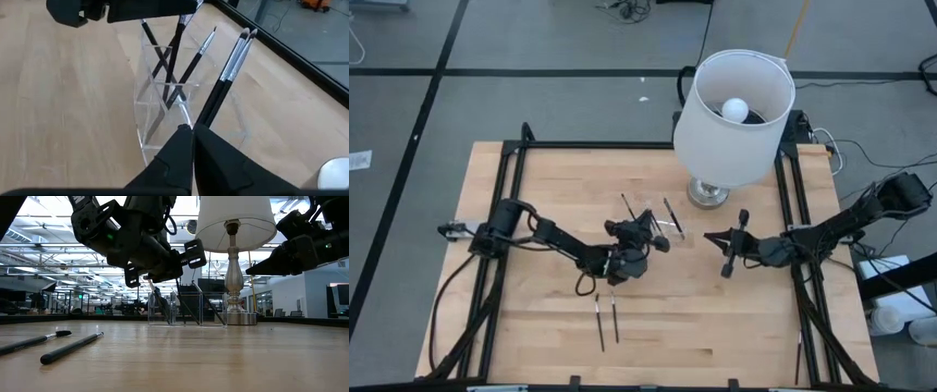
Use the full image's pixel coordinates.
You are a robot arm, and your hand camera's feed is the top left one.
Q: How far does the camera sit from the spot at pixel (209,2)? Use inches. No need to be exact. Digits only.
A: 28
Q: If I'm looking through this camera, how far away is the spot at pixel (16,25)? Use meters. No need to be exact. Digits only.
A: 0.40
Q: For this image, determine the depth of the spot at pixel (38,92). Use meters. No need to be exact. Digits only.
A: 0.29
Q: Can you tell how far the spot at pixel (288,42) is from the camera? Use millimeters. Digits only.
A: 3010
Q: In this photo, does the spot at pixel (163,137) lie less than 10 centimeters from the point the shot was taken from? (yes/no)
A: No.
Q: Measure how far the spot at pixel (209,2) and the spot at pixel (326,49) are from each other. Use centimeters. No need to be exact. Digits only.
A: 291
